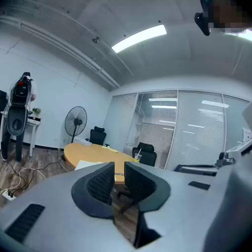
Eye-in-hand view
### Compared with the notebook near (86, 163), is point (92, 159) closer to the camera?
no

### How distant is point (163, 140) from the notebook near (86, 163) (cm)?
149.3 centimetres

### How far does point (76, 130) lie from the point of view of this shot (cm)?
172.5 centimetres

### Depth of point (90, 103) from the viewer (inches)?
91.4 inches

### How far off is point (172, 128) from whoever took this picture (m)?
1.464 metres

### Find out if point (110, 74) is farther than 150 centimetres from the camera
yes

